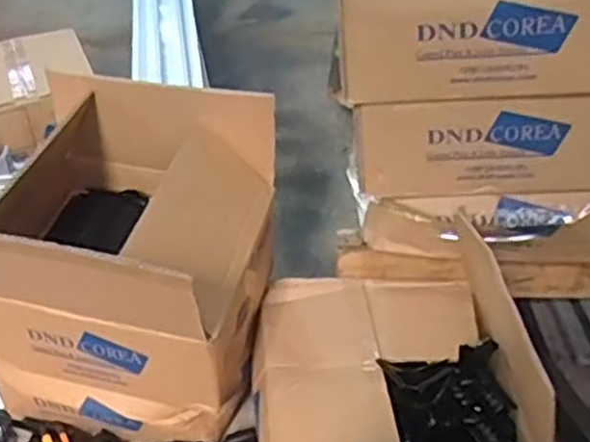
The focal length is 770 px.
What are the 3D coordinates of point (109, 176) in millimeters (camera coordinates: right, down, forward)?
(-257, -62, 1056)

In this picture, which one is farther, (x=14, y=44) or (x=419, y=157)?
(x=14, y=44)

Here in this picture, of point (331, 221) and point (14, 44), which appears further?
point (14, 44)

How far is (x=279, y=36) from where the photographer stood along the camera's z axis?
6.366 ft

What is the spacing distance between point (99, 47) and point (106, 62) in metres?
0.075

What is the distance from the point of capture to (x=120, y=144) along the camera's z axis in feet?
3.340

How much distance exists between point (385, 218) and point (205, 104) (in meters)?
0.278

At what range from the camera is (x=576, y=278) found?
107.5 centimetres

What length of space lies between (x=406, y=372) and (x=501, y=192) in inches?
9.51

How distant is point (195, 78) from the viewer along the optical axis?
135.0 cm

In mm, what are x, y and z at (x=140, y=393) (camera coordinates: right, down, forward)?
(-184, 205, 903)

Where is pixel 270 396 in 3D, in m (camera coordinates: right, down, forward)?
(-0.029, 0.204, 0.898)

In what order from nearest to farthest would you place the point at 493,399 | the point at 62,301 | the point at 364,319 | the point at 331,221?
1. the point at 62,301
2. the point at 493,399
3. the point at 364,319
4. the point at 331,221

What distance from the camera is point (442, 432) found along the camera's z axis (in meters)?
0.869

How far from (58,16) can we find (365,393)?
56.63 inches

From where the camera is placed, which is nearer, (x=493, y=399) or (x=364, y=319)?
(x=493, y=399)

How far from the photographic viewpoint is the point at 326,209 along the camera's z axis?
54.25 inches

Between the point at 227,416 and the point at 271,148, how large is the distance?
350 mm

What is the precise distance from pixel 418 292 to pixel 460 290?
5.3 centimetres

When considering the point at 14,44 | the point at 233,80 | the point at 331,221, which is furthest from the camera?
the point at 233,80

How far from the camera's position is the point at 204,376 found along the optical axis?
0.853 meters

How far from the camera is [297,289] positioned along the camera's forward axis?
1053 mm

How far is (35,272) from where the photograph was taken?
77.3cm
